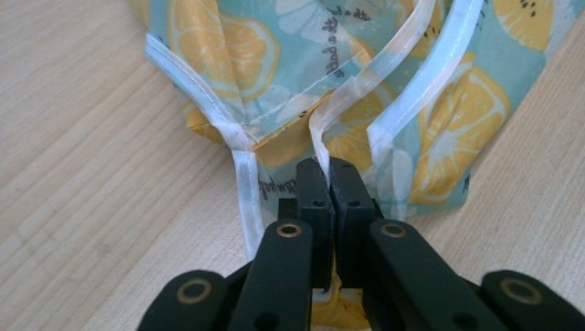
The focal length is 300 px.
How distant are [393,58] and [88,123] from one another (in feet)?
0.478

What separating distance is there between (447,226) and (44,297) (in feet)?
0.551

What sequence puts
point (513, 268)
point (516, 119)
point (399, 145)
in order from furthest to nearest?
1. point (516, 119)
2. point (513, 268)
3. point (399, 145)

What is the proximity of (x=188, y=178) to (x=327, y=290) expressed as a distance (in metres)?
0.083

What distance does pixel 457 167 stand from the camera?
0.406 feet

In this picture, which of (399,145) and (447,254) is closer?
(399,145)

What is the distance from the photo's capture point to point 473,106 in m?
0.128

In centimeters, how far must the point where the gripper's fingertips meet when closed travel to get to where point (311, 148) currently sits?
1.5

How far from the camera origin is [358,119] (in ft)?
0.381

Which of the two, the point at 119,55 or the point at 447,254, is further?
the point at 119,55

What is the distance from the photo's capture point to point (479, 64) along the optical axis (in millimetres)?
130

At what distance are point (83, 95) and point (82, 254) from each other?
3.22 inches

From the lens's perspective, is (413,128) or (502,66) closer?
(413,128)

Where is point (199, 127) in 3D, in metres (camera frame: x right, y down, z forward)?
(-0.036, -0.015, 0.116)

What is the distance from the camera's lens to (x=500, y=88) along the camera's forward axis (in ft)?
0.430

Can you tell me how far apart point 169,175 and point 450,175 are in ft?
0.398

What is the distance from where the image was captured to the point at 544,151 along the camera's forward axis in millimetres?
136

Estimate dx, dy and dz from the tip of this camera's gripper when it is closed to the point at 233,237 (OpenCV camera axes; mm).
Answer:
(-34, 22, 9)

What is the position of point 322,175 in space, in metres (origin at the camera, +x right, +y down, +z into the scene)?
(0.009, 0.003, 0.095)

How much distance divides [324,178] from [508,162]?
9.7 cm

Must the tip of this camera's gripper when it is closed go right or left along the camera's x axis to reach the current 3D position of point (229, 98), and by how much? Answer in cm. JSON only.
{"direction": "left", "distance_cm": 3.3}

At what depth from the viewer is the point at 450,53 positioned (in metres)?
0.102

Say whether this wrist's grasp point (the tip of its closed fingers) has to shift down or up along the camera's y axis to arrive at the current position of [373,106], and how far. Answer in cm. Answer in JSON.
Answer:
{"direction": "up", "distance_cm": 3.0}

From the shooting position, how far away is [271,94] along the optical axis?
13.8cm

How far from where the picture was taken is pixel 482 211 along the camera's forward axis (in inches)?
5.02

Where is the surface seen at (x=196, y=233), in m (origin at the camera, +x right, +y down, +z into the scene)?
(-0.041, 0.029, 0.127)

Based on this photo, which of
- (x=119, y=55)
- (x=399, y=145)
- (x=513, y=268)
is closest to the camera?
(x=399, y=145)
